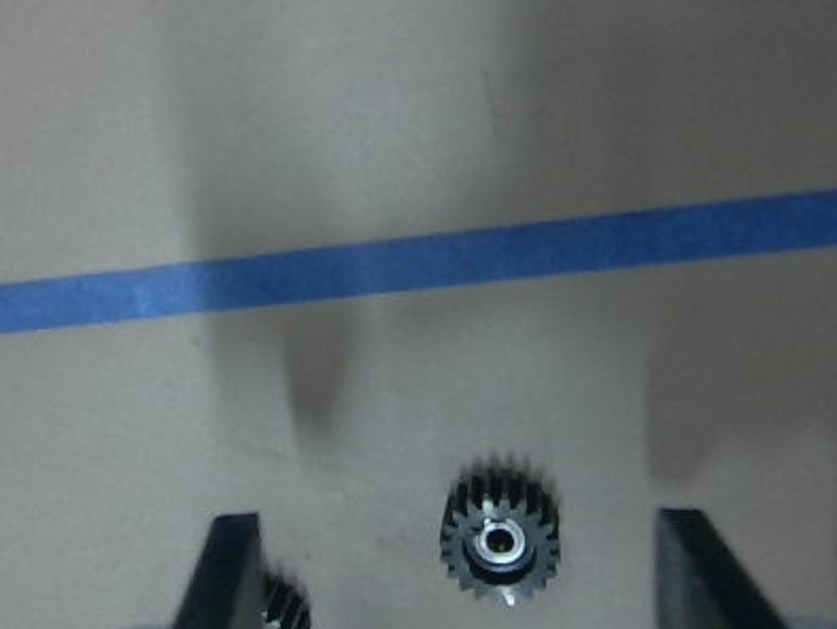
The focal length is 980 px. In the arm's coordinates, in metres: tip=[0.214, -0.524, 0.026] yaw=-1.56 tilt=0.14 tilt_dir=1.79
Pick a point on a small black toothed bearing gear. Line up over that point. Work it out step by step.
Small black toothed bearing gear: pixel (498, 530)
Going straight down, the gripper lands at: (464, 497)
Gap right in the picture: about 0.006 m
Gap up in the picture: about -0.006 m
Picture right, in the arm's axes = (cos(yaw), sin(yaw)) = (cos(-1.56), sin(-1.56)) = (0.011, -1.000)
Picture up, in the arm's axes = (-sin(yaw), cos(yaw)) = (1.000, 0.011)
Move = gap right * picture right + gap up * picture up = 0.006 * (0.011, -1.000) + (-0.006) * (1.000, 0.011) = (-0.006, -0.006) m
Goal = tip + move = (0.214, -0.524) + (-0.006, -0.006) = (0.208, -0.530) m
Length of the move = sqrt((-0.006)^2 + (-0.006)^2) = 0.008 m
Already lined up (within 0.02 m)? 0.008 < 0.02, so yes
